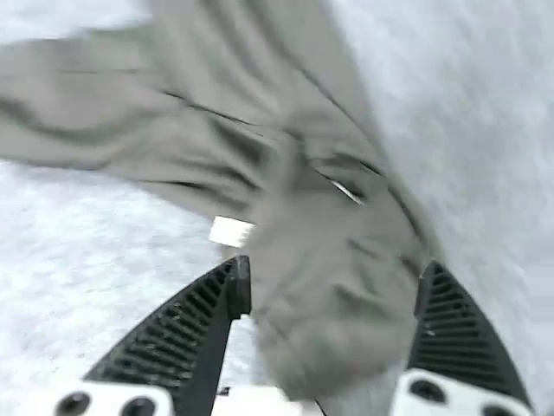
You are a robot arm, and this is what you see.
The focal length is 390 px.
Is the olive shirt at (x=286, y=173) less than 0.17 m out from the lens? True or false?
False
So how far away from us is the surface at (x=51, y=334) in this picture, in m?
Roughly 0.263 m
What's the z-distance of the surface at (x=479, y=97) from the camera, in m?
Roughly 0.250 m
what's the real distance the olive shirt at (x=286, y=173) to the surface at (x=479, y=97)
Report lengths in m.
Roughly 0.131 m
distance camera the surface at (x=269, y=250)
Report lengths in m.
Roughly 0.257 m
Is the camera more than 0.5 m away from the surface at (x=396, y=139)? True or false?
False
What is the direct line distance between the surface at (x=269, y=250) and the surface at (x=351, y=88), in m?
Roughly 0.116 m
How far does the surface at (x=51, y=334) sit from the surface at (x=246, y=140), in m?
Roughly 0.182 m
